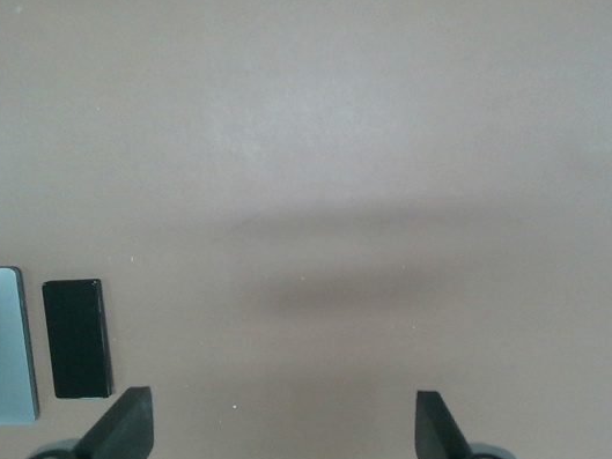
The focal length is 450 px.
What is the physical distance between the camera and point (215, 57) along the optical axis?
1.725 ft

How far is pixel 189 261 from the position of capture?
56.2 cm

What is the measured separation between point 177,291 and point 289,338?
0.153 meters

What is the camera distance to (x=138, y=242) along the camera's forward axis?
1.837 feet

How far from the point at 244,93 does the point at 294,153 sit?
0.298 ft

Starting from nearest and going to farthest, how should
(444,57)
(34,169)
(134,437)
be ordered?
(134,437) < (444,57) < (34,169)

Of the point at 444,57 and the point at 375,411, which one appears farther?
the point at 375,411

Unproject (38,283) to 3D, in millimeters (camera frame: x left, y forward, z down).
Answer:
(339, 572, 69)

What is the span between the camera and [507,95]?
1.709 ft

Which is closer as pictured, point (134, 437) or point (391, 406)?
point (134, 437)

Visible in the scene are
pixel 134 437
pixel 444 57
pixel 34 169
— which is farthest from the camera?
pixel 34 169

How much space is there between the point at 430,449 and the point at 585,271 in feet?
1.723

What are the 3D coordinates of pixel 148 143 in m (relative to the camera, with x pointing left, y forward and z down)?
(0.188, 0.543, -0.102)

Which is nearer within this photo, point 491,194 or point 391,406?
point 491,194

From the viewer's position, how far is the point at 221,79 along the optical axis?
0.529 metres

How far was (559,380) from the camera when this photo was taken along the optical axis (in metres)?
0.568

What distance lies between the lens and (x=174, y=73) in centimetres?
53.0

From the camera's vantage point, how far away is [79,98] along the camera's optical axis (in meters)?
0.538

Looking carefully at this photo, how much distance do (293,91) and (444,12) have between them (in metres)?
0.196

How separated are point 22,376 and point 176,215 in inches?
11.67

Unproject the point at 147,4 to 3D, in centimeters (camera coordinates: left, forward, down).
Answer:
(18.2, 52.0, -25.9)

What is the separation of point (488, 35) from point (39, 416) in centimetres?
74.4

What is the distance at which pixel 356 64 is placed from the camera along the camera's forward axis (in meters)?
0.522
